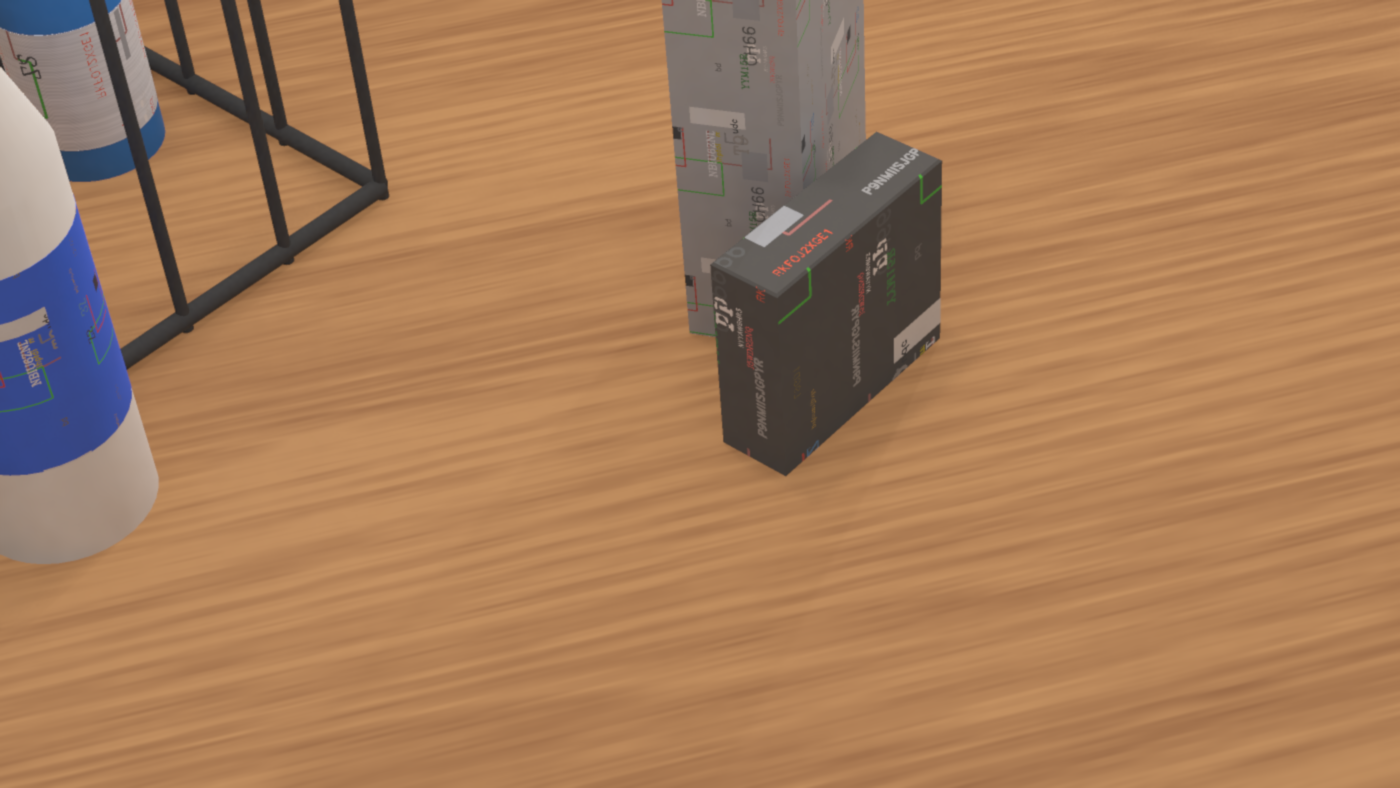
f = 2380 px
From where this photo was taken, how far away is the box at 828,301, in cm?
74.1 centimeters.

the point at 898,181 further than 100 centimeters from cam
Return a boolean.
False

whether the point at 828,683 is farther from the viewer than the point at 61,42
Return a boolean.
False

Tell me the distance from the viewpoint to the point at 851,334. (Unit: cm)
76.2 centimeters.

